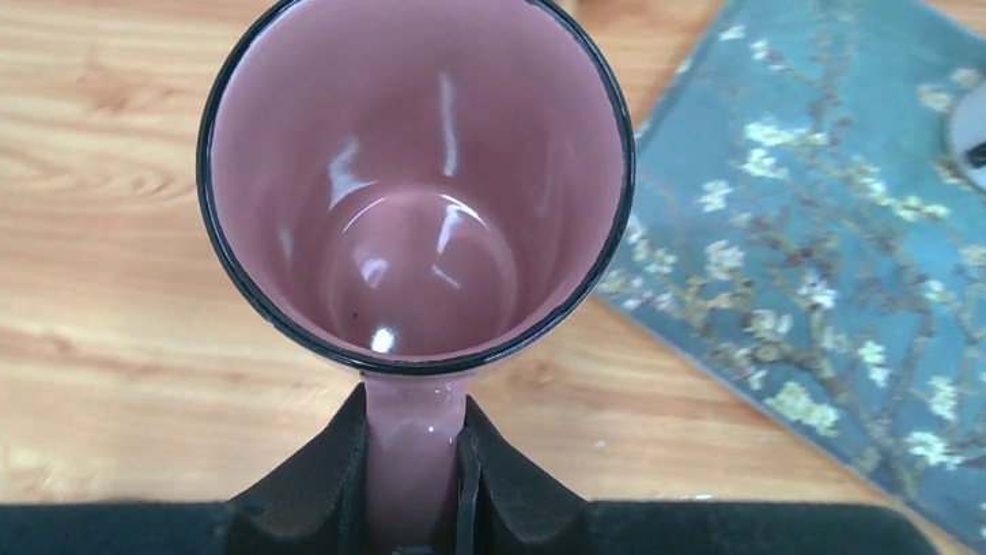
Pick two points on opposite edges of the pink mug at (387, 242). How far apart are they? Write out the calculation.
Actual size ≈ 6.9 cm
Opposite edges: (199, 144), (550, 328)
Size in pixels = √((550 − 199)² + (328 − 144)²) = 396 px
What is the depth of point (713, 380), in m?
0.370
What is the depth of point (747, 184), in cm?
38.8
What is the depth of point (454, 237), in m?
0.153
